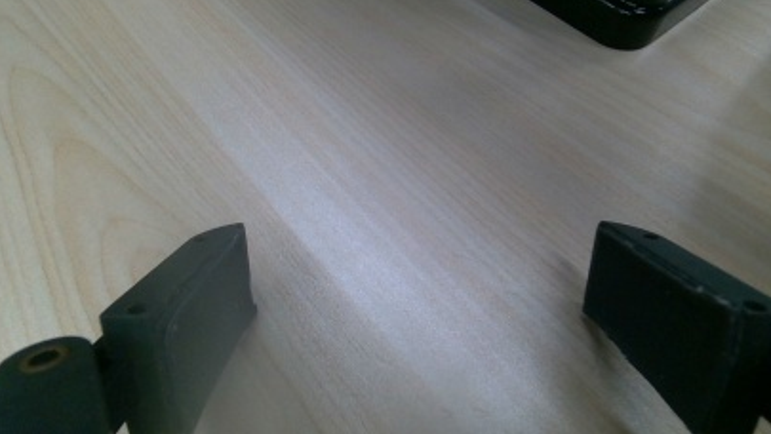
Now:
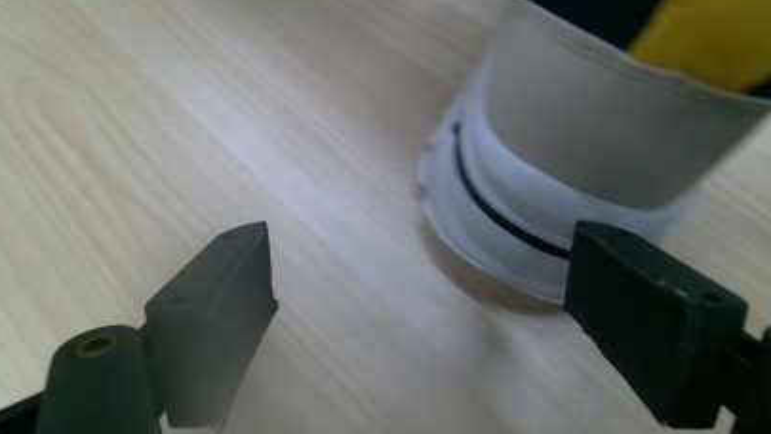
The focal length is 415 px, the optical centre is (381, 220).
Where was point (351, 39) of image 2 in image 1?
[584, 185]
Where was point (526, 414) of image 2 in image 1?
out of view
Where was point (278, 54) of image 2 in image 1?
[478, 203]
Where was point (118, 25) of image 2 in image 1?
[247, 142]
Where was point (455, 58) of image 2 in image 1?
[757, 229]
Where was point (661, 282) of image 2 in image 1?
on the gripper
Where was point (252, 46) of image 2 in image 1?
[437, 188]
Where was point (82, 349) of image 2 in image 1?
on the gripper
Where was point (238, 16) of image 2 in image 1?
[413, 138]
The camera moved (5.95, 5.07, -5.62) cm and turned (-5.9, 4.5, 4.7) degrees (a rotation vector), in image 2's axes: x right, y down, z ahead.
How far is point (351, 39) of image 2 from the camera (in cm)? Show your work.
In image 1: (584, 185)
Lens distortion: small
Without the rotation = (584, 185) rotated by (5.9, -4.5, -4.7) degrees = (543, 128)
Parallax in x = 543 - 351 = 192 px
Pixels from centre = 543 - 381 = 162 px
Depth = (focal length · move right - pixels from centre · move ahead) / parallax = (415 · 5.95 - 162 · (-5.62)) / 192 = (2469.25 - (-910.44)) / 192 = 3379.69 / 192 = 17.6 cm
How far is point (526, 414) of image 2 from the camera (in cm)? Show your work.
In image 1: out of view, so can't triangulate
Depth ≈ 12.1 cm
